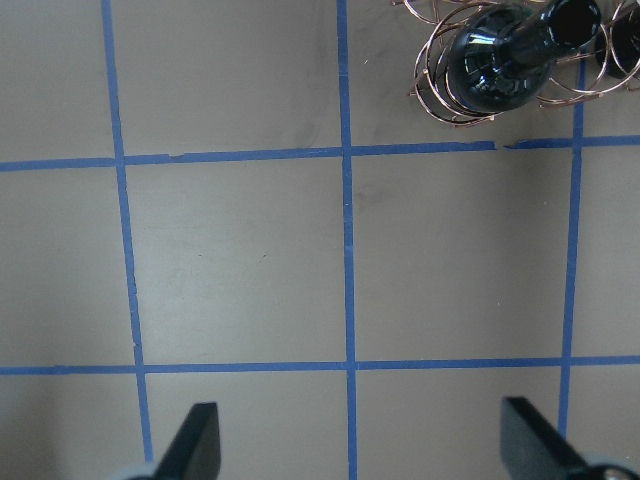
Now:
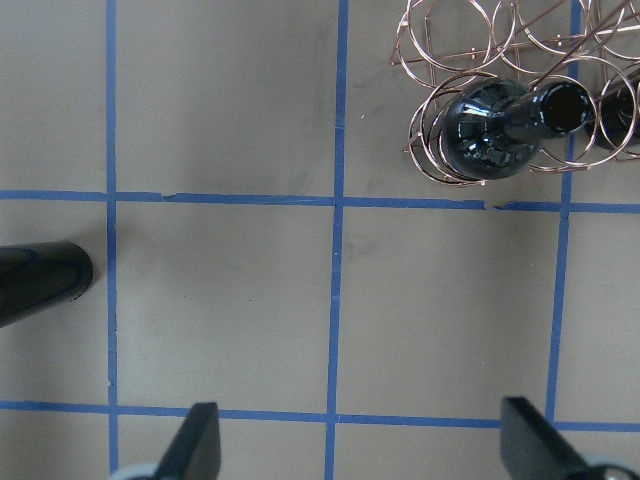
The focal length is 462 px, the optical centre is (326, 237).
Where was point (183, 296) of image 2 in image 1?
[199, 255]
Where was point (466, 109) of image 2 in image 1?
[472, 39]
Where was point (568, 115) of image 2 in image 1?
[578, 29]
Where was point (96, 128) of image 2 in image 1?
[98, 92]
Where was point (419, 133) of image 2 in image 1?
[425, 70]
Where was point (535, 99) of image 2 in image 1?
[543, 16]
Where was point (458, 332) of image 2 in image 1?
[473, 275]
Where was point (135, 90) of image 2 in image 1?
[133, 50]
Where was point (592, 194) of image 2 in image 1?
[605, 127]
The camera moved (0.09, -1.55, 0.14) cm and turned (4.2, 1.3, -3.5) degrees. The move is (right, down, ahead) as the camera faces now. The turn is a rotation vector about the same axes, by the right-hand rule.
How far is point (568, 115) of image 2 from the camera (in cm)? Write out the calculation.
Match in image 1: (578, 29)
Lens distortion: small
Without the rotation = (578, 29) rotated by (-4.2, -1.3, 3.5) degrees = (568, 85)
Shift in y = 85 - 115 = -30 px
Pixels from centre = 85 - 237 = -152 px
Depth = (focal length · move down - pixels from centre · move ahead) / shift = (462 · (-1.55) - (-152) · 0.14) / (-30) = (-716.1 - (-21.28)) / (-30) = -694.82 / (-30) = 23.2 cm
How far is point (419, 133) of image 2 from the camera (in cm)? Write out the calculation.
Match in image 1: (425, 70)
Lens distortion: small
Without the rotation = (425, 70) rotated by (-4.2, -1.3, 3.5) degrees = (421, 114)
Shift in y = 114 - 133 = -19 px
Pixels from centre = 114 - 237 = -123 px
Depth = (focal length · move down - pixels from centre · move ahead) / shift = (462 · (-1.55) - (-123) · 0.14) / (-19) = (-716.1 - (-17.22)) / (-19) = -698.88 / (-19) = 36.8 cm
